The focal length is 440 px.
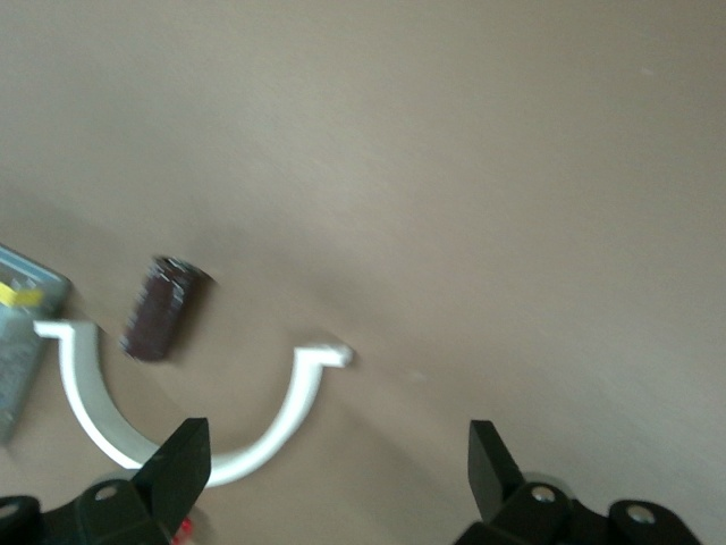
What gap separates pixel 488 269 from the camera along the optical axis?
25.7 cm

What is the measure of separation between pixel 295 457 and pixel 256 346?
0.07m

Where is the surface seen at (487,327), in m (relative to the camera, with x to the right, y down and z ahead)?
(0.071, 0.029, 0.258)

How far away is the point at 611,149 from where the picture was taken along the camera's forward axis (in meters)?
0.25

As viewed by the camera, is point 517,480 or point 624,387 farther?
point 624,387

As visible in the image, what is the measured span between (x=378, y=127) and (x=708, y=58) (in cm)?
18.4

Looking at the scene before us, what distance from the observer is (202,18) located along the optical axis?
0.920 feet

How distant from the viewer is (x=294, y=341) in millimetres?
275

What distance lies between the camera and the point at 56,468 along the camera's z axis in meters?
0.30

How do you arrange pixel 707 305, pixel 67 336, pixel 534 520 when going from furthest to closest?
pixel 67 336, pixel 707 305, pixel 534 520

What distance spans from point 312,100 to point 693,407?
28.3 cm

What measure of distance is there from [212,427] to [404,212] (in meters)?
0.18

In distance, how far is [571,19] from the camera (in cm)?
24.9

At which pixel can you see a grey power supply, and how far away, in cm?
(14,341), 27.5 cm

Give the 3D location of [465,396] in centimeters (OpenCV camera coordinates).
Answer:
(5.9, 7.1, 26.0)

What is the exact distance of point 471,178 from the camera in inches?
10.16

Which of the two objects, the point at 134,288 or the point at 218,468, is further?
the point at 134,288

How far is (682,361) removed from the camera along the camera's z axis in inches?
9.56
